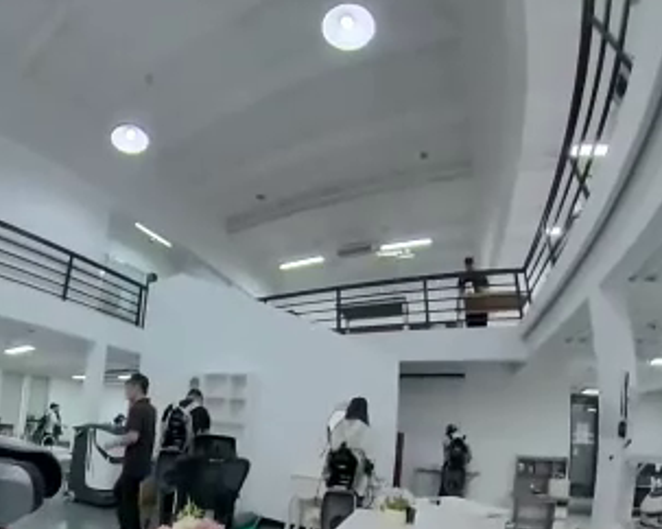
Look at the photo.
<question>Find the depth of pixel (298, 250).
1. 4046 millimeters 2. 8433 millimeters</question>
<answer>2.</answer>
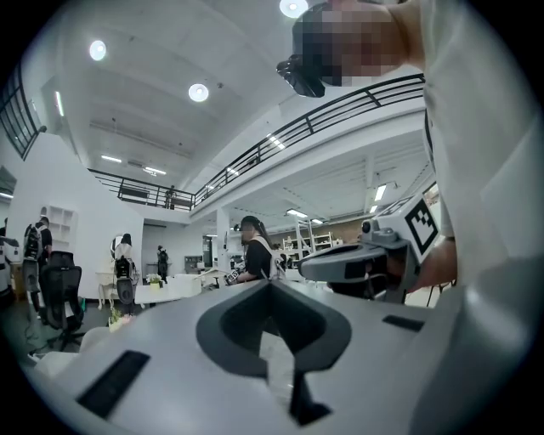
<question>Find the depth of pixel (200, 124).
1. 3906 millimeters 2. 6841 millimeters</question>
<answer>1.</answer>
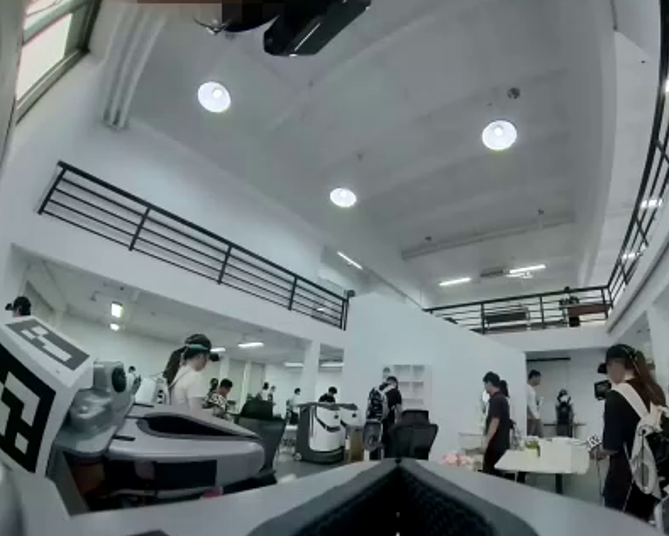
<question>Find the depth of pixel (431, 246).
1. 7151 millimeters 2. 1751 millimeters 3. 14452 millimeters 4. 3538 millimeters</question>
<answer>1.</answer>
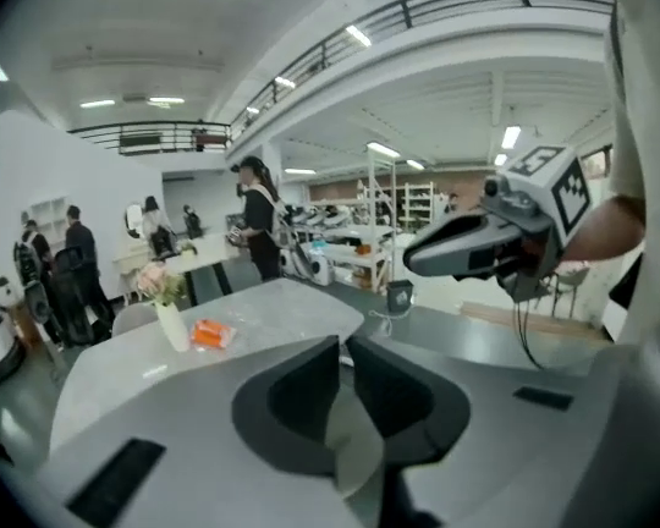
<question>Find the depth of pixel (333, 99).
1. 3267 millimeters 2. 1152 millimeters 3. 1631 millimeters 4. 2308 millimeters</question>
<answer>3.</answer>
